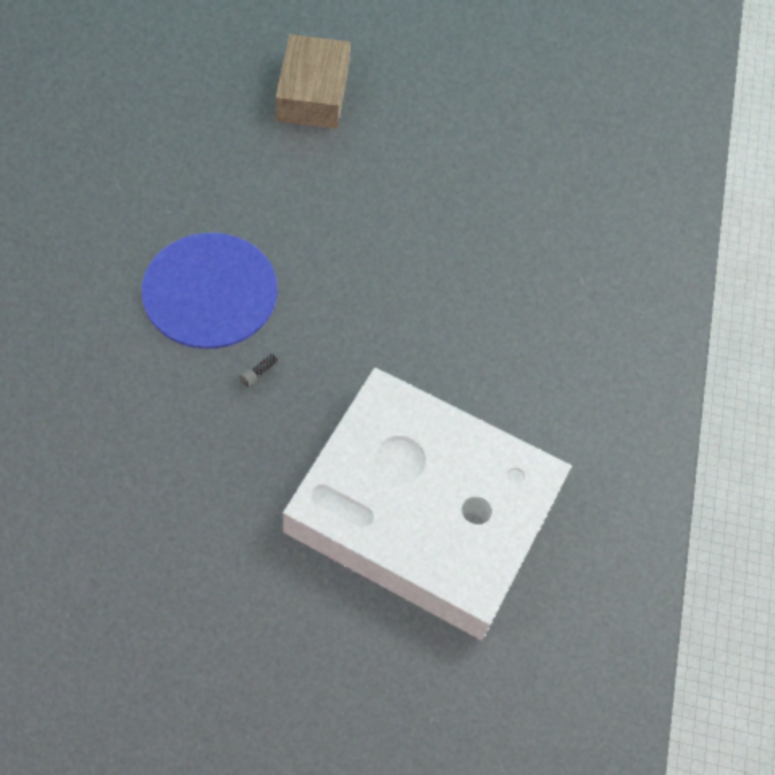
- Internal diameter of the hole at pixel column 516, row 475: 1.2 cm
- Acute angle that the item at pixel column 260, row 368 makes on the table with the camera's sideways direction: 45°
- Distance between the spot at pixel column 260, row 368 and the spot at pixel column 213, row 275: 9.1 cm
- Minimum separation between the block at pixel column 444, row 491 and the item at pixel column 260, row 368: 6.8 cm
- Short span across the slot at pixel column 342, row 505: 1.5 cm
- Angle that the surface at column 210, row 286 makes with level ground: 0°
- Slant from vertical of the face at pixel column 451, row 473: 90°
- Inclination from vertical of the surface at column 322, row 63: 90°
